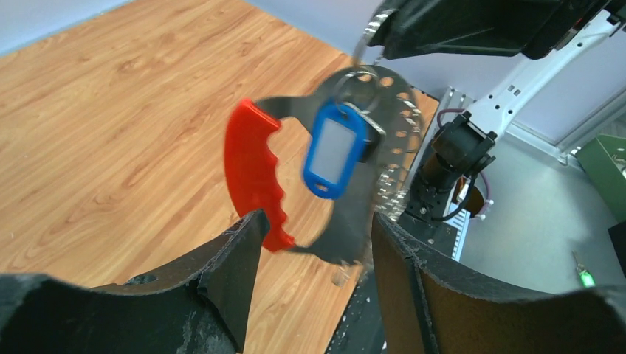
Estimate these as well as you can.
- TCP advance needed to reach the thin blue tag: 1.3 cm
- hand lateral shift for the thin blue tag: right by 1.3 cm
